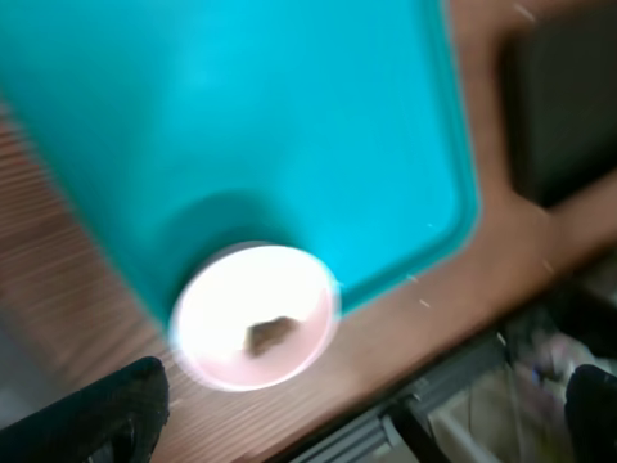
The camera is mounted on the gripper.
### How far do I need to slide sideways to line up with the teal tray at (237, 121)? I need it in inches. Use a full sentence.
The left-right offset of the teal tray at (237, 121) with respect to the end effector is 3.8 in left.

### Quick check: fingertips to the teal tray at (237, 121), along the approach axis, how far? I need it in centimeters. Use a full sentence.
For the fingertips to be even with the teal tray at (237, 121), the arm must advance 23.8 cm.

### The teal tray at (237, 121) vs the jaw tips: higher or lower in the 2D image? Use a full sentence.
In the 2D image, the teal tray at (237, 121) appears higher than the jaw tips.

